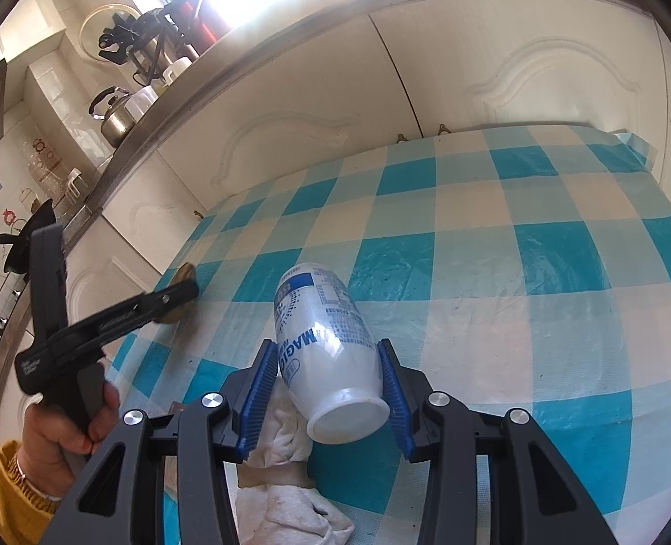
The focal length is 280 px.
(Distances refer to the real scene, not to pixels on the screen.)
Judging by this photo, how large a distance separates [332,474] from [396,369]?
6.4 cm

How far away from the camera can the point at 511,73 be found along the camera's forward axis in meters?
0.193

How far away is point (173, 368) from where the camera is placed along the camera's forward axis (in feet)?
0.672

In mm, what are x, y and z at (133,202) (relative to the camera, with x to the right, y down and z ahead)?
(-472, -166, 509)

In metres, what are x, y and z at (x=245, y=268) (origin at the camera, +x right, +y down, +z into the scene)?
(-0.086, -0.004, 0.257)

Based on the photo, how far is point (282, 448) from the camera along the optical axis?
9.5 cm

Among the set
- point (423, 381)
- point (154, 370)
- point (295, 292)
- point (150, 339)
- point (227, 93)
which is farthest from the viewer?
point (227, 93)

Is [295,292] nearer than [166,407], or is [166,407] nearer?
[295,292]

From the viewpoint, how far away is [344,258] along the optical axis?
20.3 centimetres

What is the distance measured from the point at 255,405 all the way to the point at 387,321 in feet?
0.300

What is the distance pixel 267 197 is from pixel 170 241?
400mm

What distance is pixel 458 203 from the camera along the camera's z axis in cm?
18.9

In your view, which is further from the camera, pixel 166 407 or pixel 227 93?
pixel 227 93

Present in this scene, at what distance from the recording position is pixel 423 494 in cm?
8.2

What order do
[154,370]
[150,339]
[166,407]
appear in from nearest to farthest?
1. [166,407]
2. [154,370]
3. [150,339]

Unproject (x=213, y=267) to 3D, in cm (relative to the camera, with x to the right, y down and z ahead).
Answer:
(-13.7, -0.6, 29.1)

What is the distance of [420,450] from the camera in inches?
2.37

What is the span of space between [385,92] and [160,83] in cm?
77.6

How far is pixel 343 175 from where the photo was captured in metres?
0.299

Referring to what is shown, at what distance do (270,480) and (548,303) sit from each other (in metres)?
0.153

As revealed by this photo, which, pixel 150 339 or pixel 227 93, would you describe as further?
pixel 227 93

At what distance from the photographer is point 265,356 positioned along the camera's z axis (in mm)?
100
